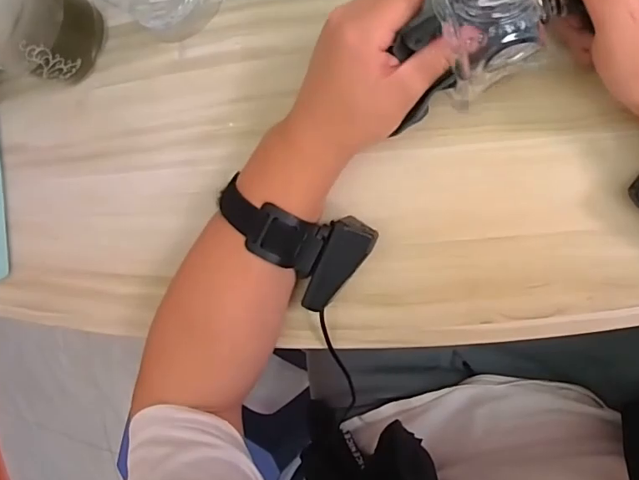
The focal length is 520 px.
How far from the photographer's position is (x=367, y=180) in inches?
14.99

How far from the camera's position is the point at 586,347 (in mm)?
458

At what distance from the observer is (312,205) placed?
13.97 inches

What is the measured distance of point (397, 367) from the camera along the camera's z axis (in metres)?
0.521

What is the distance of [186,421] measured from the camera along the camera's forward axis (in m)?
0.347

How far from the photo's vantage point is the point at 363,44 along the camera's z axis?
10.79 inches

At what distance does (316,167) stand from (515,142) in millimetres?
144

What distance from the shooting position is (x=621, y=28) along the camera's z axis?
0.753ft

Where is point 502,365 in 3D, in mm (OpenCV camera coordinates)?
(174, 129, 480)

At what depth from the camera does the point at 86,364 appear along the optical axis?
1347 millimetres

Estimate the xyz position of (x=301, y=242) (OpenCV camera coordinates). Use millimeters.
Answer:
(-12, 1, 353)

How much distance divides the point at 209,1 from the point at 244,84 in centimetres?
8.0

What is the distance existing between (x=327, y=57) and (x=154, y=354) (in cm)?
24.7

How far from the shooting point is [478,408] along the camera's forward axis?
1.478 feet

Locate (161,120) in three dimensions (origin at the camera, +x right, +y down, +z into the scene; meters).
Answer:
(-0.144, -0.100, 0.436)
